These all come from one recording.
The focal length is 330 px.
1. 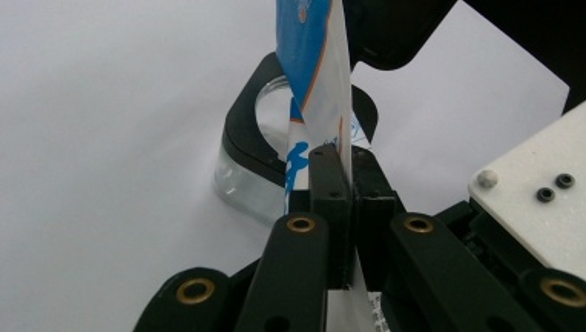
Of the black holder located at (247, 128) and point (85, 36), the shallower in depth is the black holder located at (247, 128).
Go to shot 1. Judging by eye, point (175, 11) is 0.286 metres from the camera.
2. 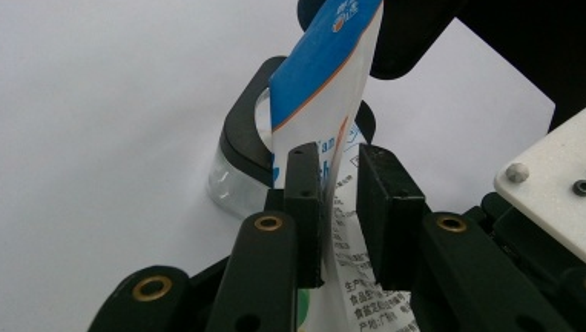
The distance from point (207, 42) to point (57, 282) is 0.202 metres.
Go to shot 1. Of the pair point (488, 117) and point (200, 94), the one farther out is point (488, 117).
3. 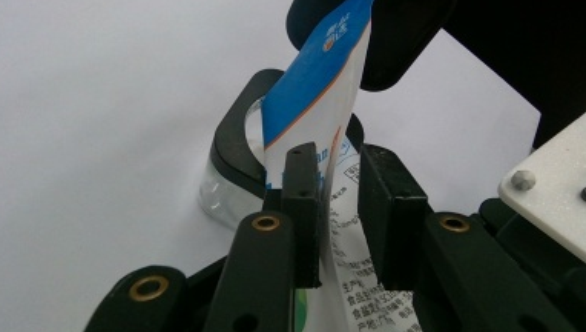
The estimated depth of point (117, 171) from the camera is 0.219 metres.
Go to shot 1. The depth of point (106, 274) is 0.191 metres.
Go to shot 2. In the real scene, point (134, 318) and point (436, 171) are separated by 0.299 metres, point to point.
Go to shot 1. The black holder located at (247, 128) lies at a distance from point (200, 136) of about 0.093 metres.
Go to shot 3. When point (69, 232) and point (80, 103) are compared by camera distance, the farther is point (80, 103).
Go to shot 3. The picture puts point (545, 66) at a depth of 0.618 metres.
